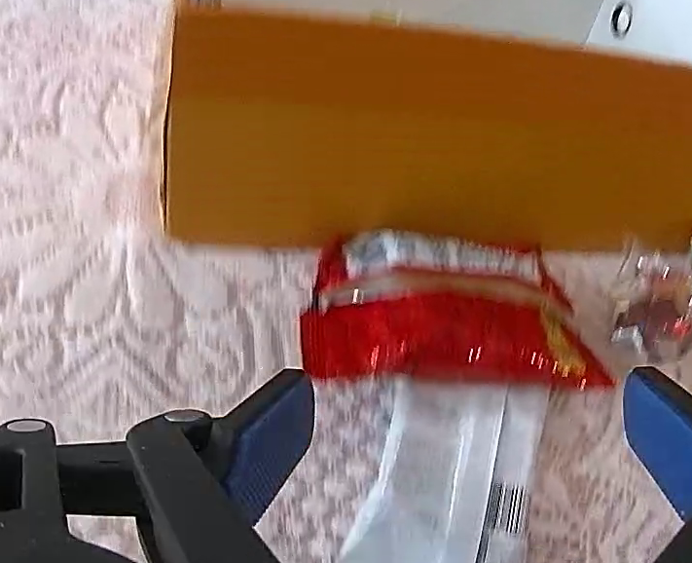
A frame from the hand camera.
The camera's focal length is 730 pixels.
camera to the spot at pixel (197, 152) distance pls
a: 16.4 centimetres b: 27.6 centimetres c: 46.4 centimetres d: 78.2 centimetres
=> b
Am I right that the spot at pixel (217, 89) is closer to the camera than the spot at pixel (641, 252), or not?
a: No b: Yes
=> b
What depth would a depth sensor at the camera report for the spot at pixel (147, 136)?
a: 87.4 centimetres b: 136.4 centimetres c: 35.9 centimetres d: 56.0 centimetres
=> c
